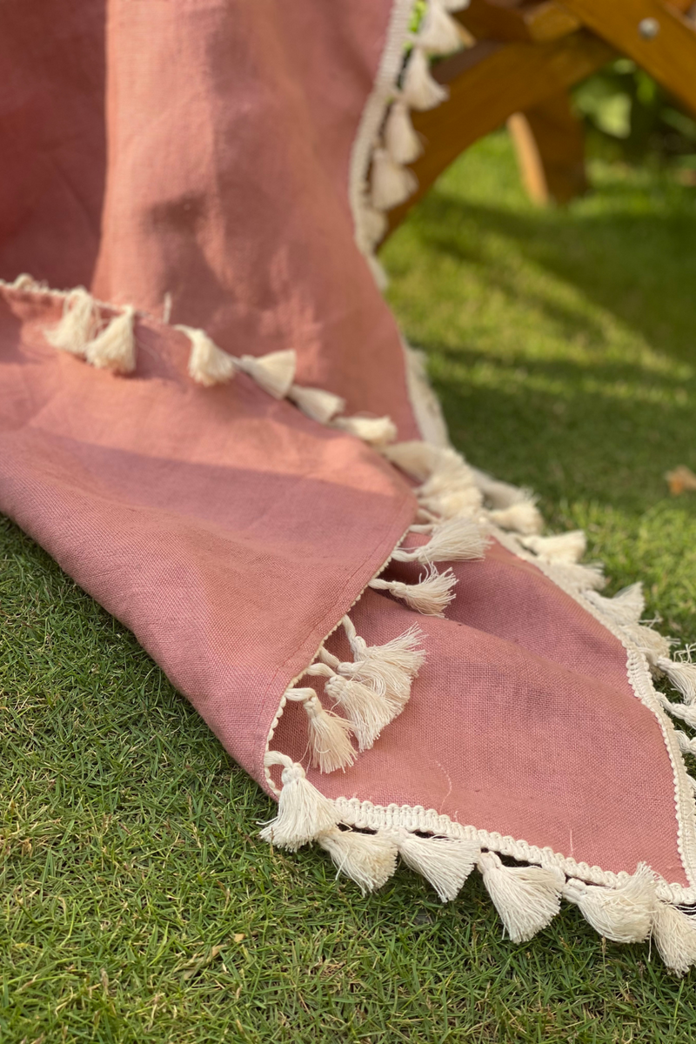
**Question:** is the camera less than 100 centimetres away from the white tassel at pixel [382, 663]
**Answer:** yes

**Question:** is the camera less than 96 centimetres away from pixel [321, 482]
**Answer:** yes

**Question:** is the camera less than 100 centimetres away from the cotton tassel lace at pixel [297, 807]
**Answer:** yes

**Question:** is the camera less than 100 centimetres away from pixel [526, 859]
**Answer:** yes

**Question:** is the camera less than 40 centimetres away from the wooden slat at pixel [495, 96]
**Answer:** no

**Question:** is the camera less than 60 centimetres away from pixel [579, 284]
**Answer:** no

